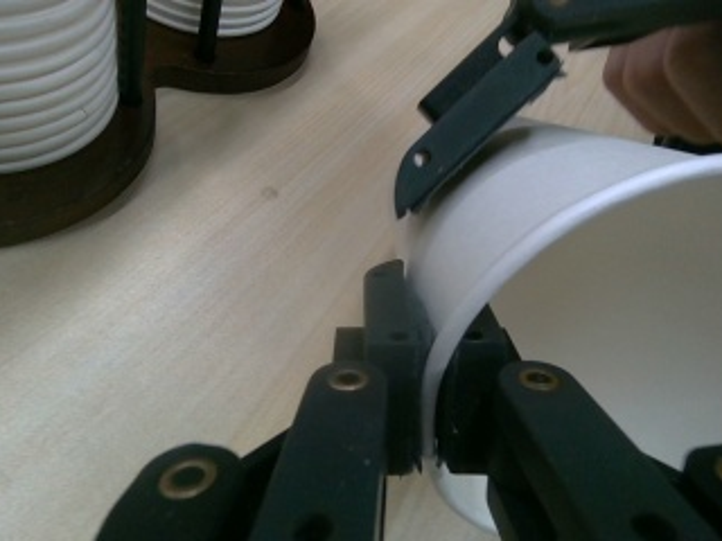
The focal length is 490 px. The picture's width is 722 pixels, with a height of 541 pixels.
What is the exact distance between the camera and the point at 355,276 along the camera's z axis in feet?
0.584

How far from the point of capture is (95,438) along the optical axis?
124mm

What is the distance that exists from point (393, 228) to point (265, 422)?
91mm

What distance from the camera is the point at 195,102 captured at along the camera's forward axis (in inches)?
7.49

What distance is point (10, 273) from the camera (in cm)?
13.5

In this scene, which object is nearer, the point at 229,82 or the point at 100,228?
the point at 100,228

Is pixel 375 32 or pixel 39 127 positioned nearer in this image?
pixel 39 127

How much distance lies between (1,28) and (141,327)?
79 millimetres

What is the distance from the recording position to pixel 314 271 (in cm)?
17.2

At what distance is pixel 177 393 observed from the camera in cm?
13.6

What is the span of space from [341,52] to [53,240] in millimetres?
162

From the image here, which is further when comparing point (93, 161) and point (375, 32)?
point (375, 32)

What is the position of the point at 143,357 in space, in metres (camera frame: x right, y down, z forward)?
(-0.061, 0.024, 0.137)

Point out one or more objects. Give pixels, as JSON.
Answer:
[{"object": "paper cup", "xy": [612, 294]}]

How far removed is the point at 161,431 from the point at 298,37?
17.4 cm

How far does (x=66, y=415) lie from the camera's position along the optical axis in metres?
0.124

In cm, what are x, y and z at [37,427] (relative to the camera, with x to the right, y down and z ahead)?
(-7.9, 3.8, 12.0)

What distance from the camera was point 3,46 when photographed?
4.25 inches
